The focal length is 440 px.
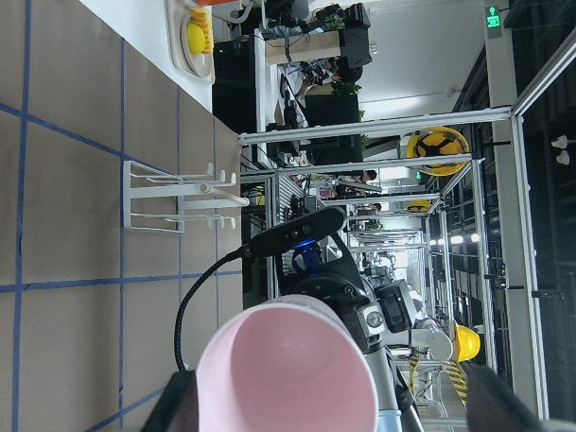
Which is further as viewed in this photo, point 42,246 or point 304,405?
point 42,246

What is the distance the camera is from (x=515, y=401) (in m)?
0.119

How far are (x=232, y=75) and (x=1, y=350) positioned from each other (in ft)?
6.441

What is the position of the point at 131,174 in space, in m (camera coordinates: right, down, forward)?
(-0.308, -0.082, 0.873)

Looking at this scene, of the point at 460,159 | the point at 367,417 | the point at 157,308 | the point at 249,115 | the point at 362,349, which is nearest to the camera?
the point at 367,417

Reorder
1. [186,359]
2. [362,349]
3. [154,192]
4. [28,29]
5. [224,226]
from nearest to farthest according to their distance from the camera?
[362,349] → [28,29] → [154,192] → [186,359] → [224,226]

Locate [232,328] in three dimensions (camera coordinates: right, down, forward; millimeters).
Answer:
(-28, 56, 218)

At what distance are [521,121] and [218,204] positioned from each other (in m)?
1.007

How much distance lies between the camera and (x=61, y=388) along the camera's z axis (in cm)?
66.0

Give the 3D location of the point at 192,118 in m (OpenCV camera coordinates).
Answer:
(-0.256, -0.261, 1.184)

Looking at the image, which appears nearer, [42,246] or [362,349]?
[362,349]

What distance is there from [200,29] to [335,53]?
1.190 m

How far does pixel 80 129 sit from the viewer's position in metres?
0.737

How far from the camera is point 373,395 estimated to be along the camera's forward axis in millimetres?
211

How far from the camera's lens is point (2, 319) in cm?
56.6

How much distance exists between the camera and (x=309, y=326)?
25.2 centimetres

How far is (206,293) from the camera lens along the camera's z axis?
1.211m

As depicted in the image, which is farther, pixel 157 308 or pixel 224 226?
pixel 224 226

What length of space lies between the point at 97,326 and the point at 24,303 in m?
0.168

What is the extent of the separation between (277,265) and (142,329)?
598 mm

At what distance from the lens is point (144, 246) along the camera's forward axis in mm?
911

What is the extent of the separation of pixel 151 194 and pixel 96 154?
128 millimetres

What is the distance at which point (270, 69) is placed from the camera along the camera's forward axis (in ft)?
8.096
